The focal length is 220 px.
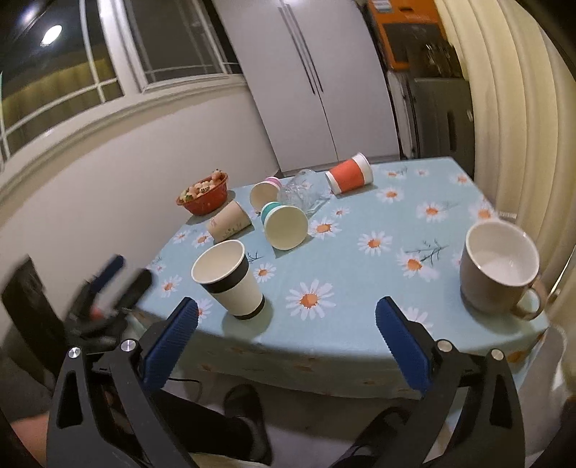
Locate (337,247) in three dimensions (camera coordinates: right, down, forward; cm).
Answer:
(8.2, 1.3, 34.3)

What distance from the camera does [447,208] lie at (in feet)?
1.04

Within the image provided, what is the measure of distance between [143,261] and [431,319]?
918 millimetres

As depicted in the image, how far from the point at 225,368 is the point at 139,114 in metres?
1.01

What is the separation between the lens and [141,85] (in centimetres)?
66.9

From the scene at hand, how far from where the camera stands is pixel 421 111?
82.4cm

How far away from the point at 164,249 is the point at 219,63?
4.705 feet

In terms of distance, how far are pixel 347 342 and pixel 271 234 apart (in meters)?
0.21

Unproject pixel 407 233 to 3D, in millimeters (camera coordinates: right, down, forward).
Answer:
(193, -9, 311)

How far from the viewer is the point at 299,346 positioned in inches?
9.18

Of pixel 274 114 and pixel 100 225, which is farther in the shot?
pixel 274 114

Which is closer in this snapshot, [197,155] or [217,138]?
[197,155]

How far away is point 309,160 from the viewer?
1.73 metres

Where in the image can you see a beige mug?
(499,270)

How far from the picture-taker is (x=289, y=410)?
48.8 cm

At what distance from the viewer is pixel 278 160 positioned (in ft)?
5.89

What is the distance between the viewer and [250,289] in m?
0.27

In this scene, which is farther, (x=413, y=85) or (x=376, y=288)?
(x=413, y=85)
